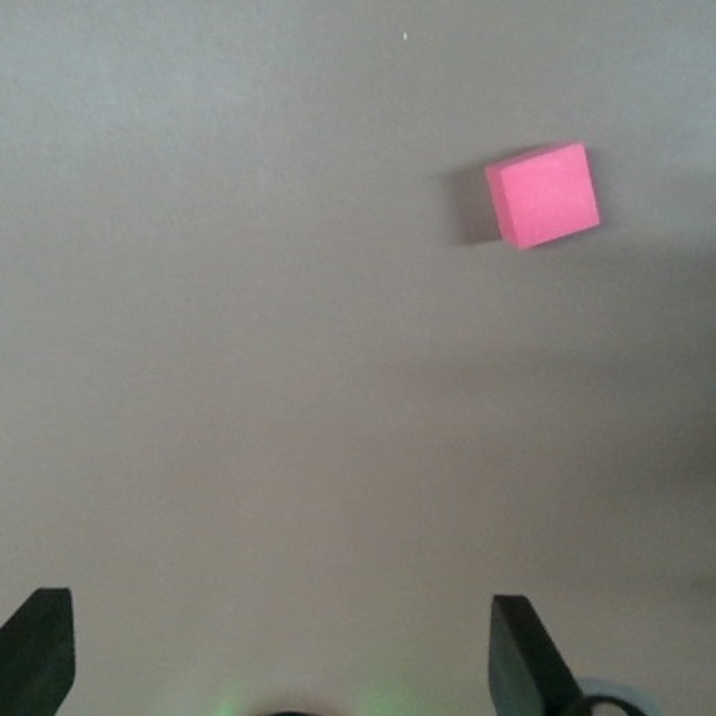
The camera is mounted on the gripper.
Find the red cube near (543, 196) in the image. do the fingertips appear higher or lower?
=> In the image, the fingertips appear lower than the red cube near (543, 196).
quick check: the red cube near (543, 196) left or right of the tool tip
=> Right, I think.
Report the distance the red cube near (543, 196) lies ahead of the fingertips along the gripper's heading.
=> 35.5 cm from the fingertips.
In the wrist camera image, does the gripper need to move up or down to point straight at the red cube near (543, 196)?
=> Shift up, then it points at the red cube near (543, 196).
